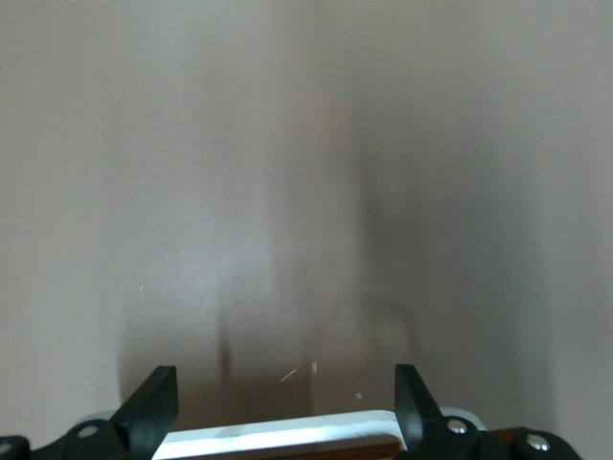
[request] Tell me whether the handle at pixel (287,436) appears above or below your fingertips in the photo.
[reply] Below.
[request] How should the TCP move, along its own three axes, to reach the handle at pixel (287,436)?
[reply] 0.2 cm left / 5.4 cm down / 3.7 cm forward.
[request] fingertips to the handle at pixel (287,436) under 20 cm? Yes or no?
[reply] Yes.
